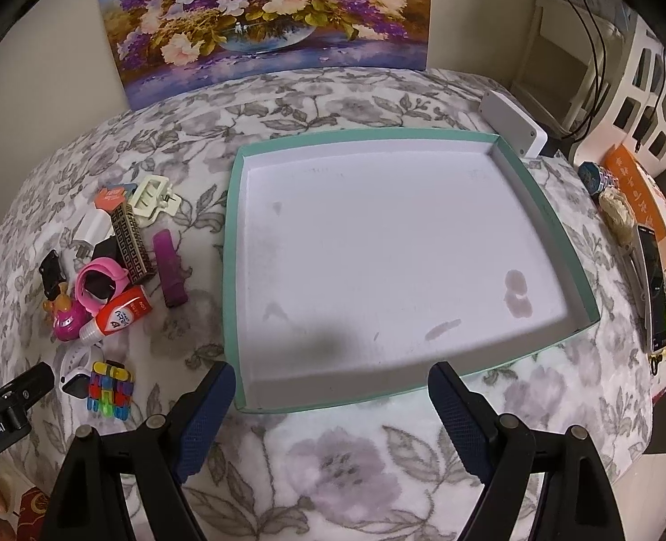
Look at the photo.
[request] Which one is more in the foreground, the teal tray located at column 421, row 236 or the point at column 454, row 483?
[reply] the point at column 454, row 483
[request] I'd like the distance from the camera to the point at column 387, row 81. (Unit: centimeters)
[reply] About 36.4 cm from the camera.
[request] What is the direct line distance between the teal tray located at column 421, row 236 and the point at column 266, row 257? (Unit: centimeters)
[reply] About 12.5 cm, straight-line.
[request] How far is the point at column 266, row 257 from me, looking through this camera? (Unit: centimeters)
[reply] 21.2 cm.
